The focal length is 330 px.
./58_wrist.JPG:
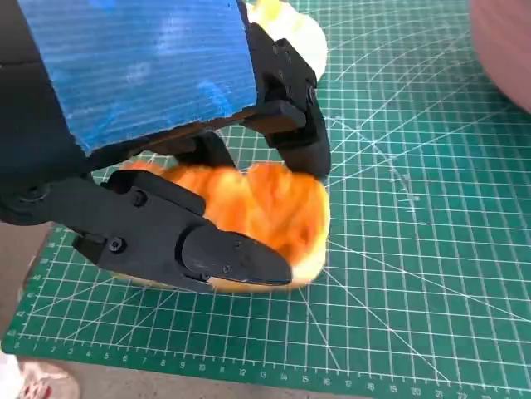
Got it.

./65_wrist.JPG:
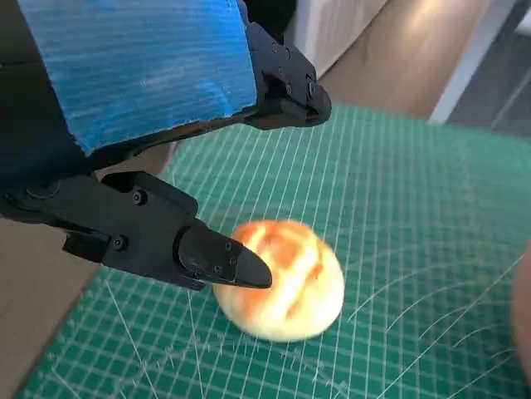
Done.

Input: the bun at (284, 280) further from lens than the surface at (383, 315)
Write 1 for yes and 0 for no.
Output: 0
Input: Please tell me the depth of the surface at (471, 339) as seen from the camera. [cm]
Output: 20.1 centimeters
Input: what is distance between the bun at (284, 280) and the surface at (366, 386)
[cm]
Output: 7.9 centimeters
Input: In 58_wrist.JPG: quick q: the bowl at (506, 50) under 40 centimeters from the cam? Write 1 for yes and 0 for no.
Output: 1
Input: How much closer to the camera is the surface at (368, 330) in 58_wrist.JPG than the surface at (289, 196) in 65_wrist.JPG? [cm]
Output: 10.8 centimeters
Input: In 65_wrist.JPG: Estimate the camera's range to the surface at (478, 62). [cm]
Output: 105.2 centimeters
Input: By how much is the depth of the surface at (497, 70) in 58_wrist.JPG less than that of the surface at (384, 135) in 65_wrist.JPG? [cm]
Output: 12.7 centimeters
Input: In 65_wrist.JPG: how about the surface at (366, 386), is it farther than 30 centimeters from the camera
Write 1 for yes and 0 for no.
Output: 0
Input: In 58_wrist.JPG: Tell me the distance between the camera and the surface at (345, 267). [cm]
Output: 17.3 centimeters
